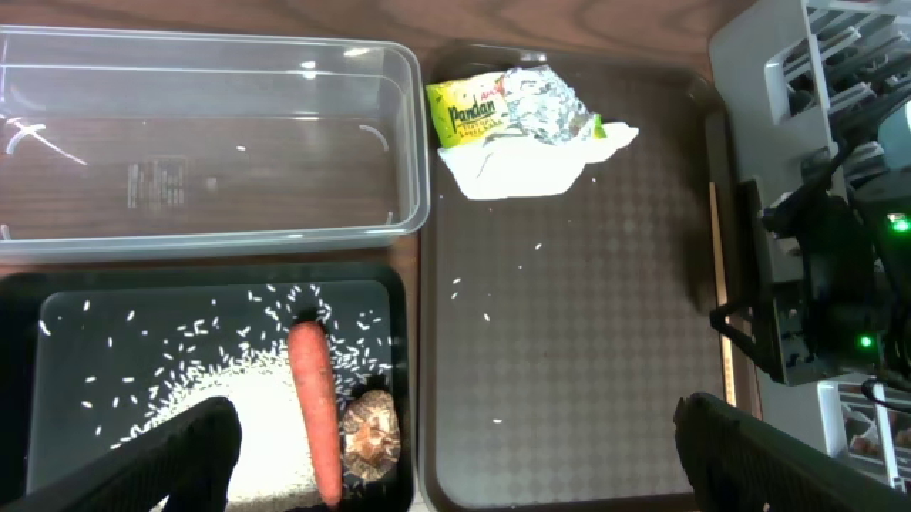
Would the NumPy slice img[:, :img.shape[1] // 2] include the carrot?
Yes.
Would turning the camera to the right make the carrot drift toward the edge of the frame?
Yes.
